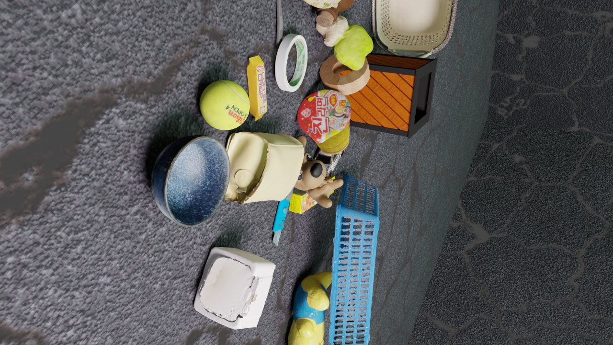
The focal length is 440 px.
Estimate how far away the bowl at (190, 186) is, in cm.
54.6
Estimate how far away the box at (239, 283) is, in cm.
65.5
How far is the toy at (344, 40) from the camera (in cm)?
81.2
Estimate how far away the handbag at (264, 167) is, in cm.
68.5
